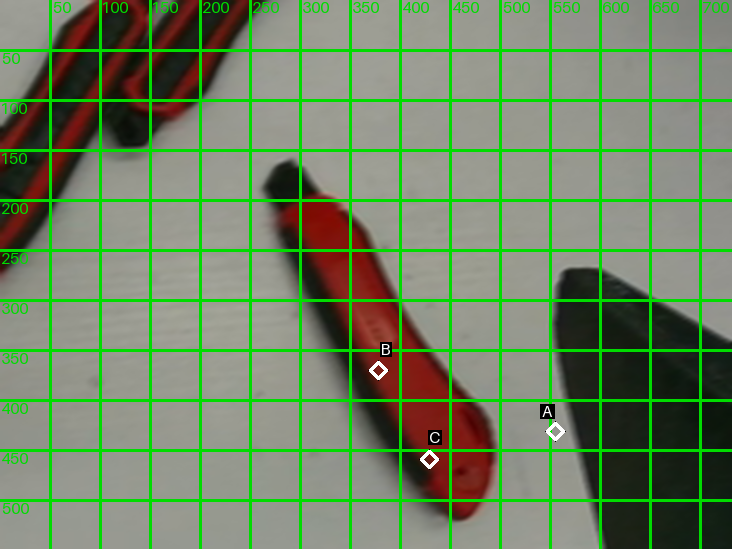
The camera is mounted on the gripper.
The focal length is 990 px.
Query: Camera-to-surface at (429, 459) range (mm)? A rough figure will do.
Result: 394 millimeters
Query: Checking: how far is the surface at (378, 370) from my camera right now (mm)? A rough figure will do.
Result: 396 millimeters
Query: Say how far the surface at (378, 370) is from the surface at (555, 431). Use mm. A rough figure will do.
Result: 92 millimeters
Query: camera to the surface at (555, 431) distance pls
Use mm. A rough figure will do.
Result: 439 millimeters
